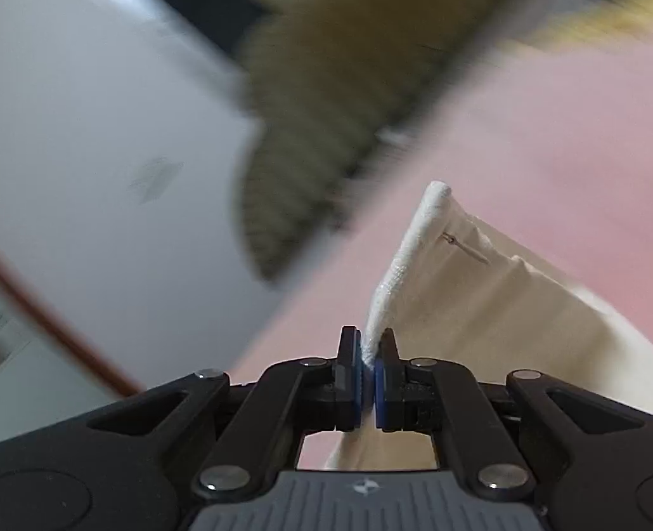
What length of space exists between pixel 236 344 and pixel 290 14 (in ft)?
3.768

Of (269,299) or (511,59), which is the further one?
(269,299)

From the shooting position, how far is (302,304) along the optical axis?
0.741m

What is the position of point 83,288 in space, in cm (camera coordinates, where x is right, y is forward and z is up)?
(-93.5, 165.4, -10.2)

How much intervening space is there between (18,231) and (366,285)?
5.399 feet

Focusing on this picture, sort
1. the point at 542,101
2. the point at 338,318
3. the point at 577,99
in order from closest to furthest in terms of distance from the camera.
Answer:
the point at 577,99, the point at 542,101, the point at 338,318

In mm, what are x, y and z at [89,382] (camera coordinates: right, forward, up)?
(-925, 1649, -461)

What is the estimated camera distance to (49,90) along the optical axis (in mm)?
1439

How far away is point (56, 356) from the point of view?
5.272ft

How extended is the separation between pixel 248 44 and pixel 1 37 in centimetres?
105.5

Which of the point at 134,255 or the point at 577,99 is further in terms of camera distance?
the point at 134,255

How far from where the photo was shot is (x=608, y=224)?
0.844 feet

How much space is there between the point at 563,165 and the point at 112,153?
1.530 metres

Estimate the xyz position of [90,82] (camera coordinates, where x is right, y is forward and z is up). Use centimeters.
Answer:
(-84.5, 143.8, 62.1)

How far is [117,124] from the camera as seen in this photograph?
4.860ft

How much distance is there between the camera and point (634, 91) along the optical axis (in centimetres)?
31.1

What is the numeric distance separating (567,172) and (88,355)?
5.968ft

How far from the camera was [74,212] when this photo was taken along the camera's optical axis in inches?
61.79

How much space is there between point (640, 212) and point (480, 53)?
1327 millimetres

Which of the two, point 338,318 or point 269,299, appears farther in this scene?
point 269,299

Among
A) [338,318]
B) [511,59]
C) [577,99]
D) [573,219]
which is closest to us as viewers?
[573,219]

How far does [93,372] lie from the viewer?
1.687m

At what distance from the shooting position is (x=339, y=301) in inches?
23.76
